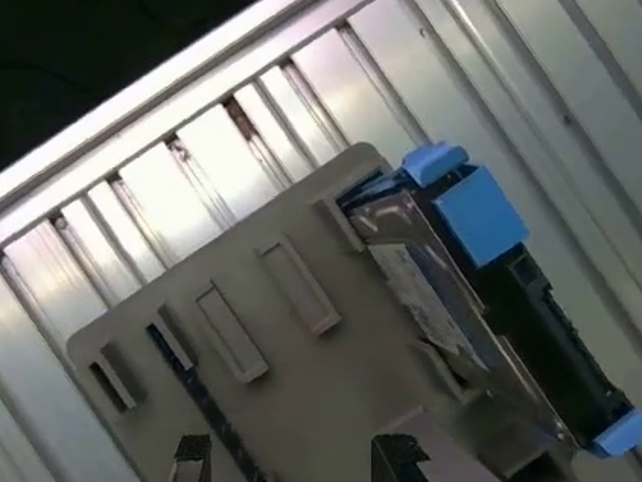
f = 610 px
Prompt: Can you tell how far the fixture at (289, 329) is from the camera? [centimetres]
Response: ~33.7 cm

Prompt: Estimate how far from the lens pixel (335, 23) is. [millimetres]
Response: ~353 mm

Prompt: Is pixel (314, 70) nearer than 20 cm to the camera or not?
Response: no

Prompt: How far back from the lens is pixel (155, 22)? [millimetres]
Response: ~1144 mm

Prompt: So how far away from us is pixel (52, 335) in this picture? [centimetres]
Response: ~33.2 cm

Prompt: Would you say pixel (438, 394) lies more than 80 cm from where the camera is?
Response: no

